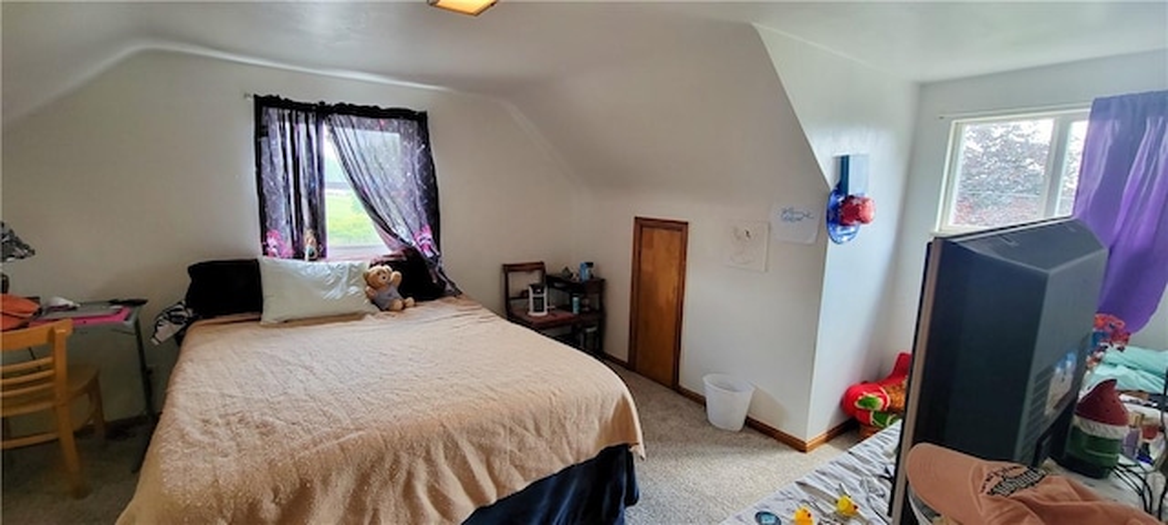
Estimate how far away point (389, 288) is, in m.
2.99
